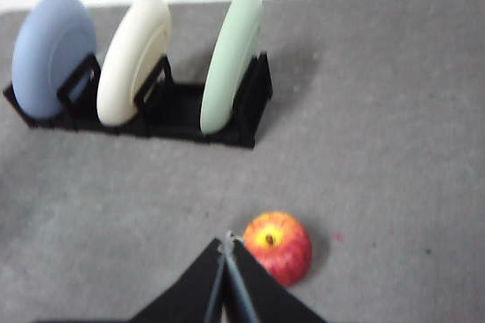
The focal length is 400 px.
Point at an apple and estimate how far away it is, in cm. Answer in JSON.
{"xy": [274, 236], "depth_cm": 39.1}
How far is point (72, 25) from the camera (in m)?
0.577
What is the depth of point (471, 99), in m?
0.526
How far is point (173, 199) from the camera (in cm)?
52.2
